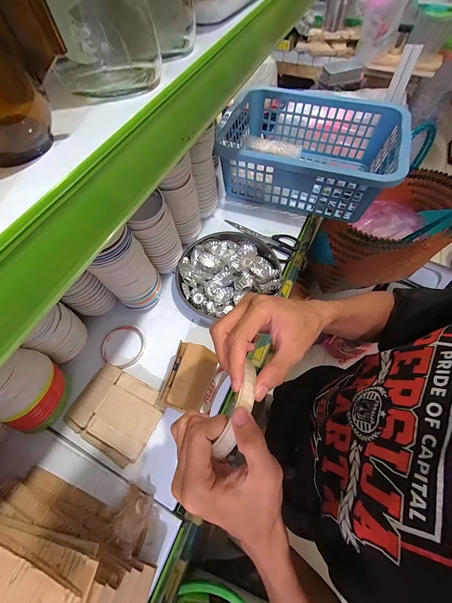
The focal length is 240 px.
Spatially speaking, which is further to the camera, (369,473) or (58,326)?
(58,326)

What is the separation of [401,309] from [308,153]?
0.589 meters

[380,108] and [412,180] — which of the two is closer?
[380,108]

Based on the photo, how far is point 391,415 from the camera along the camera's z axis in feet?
0.800

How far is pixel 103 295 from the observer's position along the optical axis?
0.439m

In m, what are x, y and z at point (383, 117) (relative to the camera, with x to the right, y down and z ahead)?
(0.390, -0.455, 0.589)

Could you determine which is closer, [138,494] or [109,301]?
[138,494]

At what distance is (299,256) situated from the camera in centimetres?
70.8

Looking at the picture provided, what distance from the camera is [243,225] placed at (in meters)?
0.602

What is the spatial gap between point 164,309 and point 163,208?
0.658 ft

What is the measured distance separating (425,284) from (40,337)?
4.451ft

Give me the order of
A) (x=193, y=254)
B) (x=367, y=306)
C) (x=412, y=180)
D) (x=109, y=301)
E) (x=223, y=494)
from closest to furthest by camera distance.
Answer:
1. (x=223, y=494)
2. (x=367, y=306)
3. (x=109, y=301)
4. (x=193, y=254)
5. (x=412, y=180)

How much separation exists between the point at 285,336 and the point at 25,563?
33.9cm

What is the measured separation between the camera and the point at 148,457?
379 mm

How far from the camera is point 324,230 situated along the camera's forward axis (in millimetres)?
677

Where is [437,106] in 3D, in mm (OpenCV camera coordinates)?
(1280, -1182, 1439)

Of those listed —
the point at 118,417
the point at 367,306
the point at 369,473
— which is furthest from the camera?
the point at 118,417

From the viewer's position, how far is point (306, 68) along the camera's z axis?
154.4cm

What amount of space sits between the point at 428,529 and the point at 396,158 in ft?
2.521

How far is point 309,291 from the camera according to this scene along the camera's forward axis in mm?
860

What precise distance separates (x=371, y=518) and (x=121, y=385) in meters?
0.366

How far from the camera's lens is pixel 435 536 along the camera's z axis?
169 mm

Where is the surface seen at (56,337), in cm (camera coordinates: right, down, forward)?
(-28.0, 5.9, 39.2)
